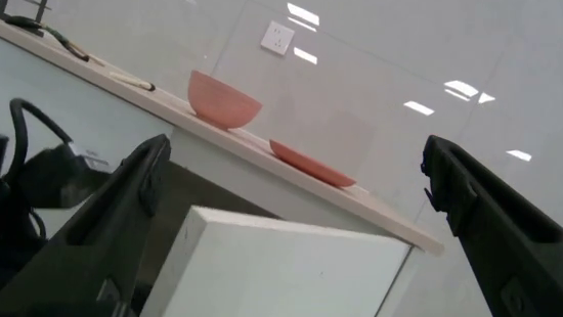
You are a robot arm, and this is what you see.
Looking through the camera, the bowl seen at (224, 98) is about 56 cm away.
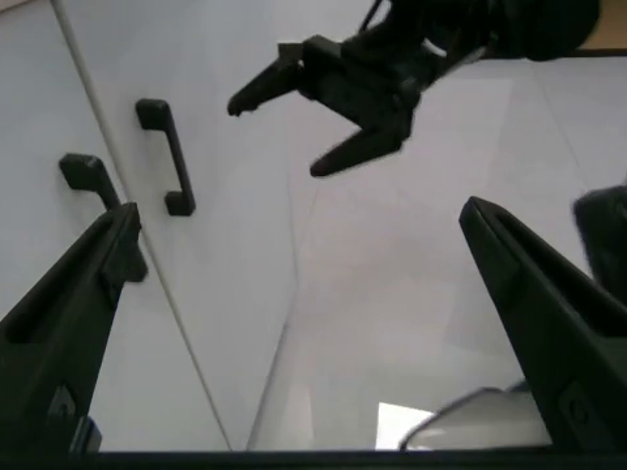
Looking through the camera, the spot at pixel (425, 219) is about 118 cm away.
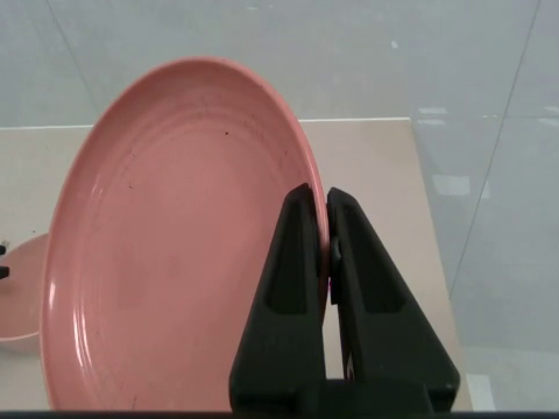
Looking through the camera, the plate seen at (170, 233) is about 17 cm away.
